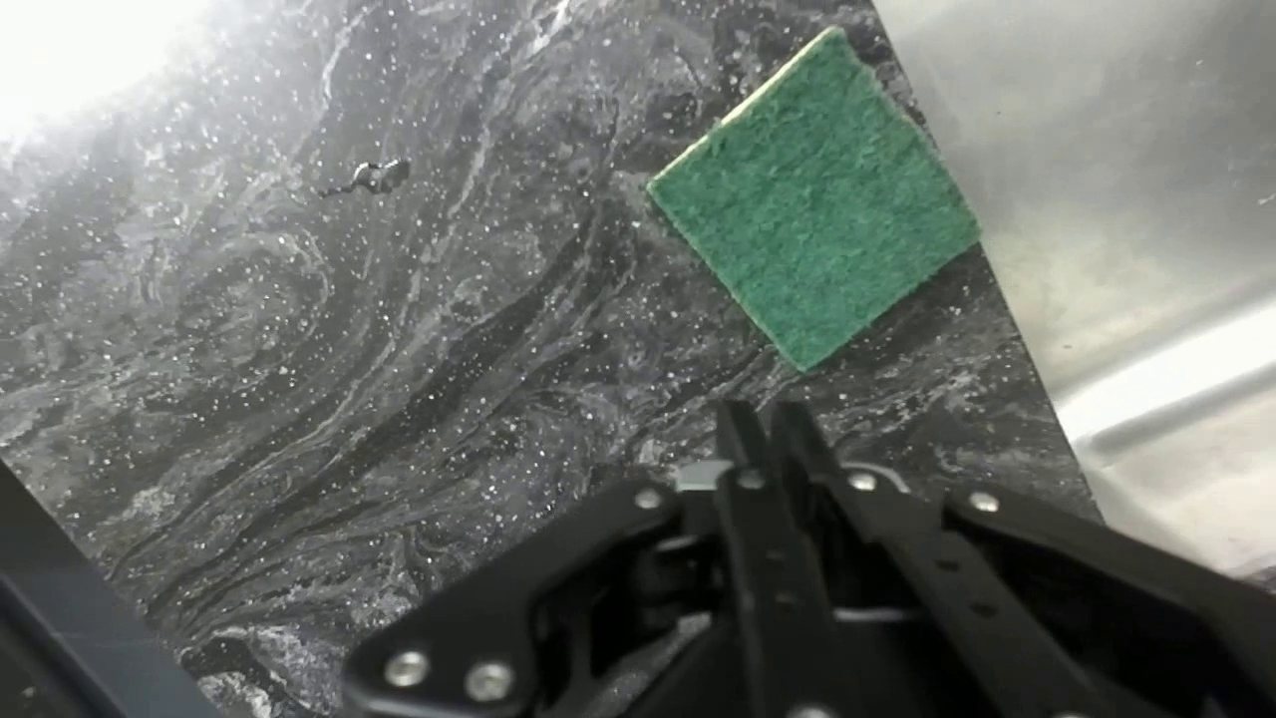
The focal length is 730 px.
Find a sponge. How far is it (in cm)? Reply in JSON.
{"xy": [812, 202], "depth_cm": 22.4}
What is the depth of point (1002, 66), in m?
0.349
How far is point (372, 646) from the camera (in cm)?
8.7
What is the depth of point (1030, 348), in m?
0.391
